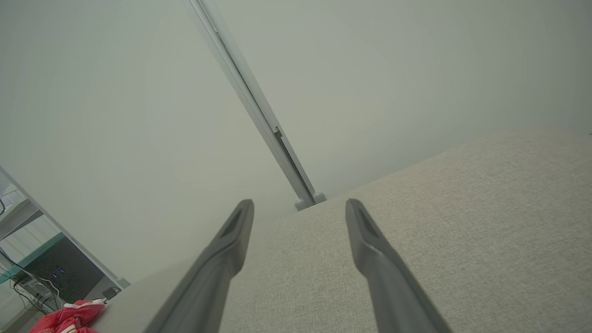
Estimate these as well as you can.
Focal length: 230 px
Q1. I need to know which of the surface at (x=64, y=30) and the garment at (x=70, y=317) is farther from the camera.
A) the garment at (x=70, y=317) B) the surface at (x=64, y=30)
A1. B) the surface at (x=64, y=30)

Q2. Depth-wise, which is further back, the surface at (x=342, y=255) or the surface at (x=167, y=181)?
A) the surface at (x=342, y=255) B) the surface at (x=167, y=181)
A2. B) the surface at (x=167, y=181)

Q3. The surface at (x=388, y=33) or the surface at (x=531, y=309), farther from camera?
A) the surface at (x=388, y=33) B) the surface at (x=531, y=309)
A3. A) the surface at (x=388, y=33)

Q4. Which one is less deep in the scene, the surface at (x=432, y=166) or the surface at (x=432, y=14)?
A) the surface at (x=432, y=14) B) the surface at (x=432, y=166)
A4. B) the surface at (x=432, y=166)

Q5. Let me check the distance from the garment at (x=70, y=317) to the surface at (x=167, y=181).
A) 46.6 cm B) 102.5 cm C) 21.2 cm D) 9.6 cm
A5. A) 46.6 cm

